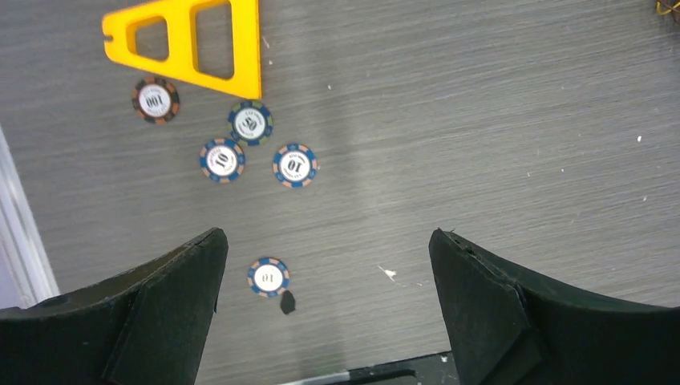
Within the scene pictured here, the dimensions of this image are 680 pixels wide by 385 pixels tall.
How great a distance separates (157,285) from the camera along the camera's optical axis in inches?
3.49

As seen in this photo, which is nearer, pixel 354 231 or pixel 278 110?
pixel 278 110

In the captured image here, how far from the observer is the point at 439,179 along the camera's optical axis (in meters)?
0.333

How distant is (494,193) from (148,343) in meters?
0.325

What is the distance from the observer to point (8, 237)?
32.1cm

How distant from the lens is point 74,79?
0.981 ft

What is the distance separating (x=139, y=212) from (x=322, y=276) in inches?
7.25

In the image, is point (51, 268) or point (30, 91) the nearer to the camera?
point (30, 91)

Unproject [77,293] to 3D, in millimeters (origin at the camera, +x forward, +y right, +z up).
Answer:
(78, -60, -23)

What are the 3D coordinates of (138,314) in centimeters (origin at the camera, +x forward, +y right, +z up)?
(8.0, -4.7, -2.8)

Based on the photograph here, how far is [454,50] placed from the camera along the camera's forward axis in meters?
0.313

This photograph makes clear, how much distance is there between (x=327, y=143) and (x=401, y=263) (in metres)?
0.140

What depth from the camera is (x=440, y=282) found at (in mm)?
136

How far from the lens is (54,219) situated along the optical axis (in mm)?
319

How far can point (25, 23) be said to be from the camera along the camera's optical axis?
0.949 ft

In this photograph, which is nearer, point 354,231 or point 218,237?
point 218,237

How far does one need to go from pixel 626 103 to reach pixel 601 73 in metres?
0.040
